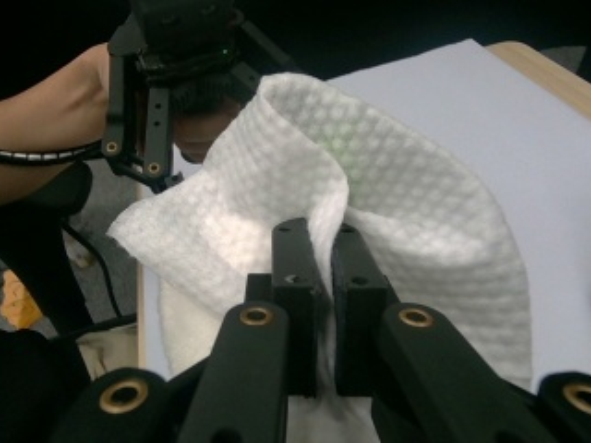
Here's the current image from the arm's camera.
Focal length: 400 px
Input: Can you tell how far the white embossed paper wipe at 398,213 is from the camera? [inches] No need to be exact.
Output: 4 inches
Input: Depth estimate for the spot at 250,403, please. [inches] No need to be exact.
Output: 2 inches
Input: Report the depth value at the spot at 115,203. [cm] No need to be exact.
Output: 146 centimetres
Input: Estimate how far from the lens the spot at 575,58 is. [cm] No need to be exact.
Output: 150 centimetres
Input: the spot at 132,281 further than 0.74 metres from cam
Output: Yes
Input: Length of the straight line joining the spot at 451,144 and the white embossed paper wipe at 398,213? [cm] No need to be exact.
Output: 39 centimetres
